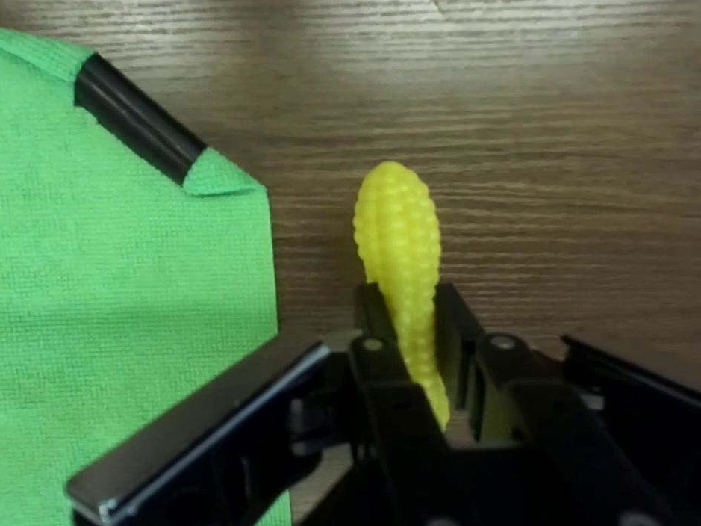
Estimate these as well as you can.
the point at (x=375, y=421) distance from the plastic maize @ (x=399, y=223) (mm)	79
estimated 3D distance, the point at (x=192, y=21) to the point at (x=107, y=183) (mm)	68
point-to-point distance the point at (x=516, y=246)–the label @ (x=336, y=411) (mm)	Not visible.
